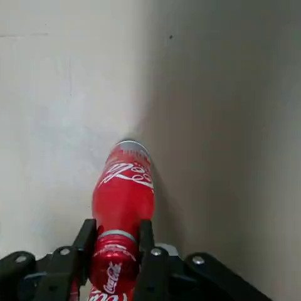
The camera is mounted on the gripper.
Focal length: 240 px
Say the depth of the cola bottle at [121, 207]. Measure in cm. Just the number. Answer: 15.6
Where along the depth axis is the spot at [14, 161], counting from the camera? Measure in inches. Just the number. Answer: 12.0
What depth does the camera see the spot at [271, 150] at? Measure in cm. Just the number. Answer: 29.7
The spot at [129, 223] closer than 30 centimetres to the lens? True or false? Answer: True
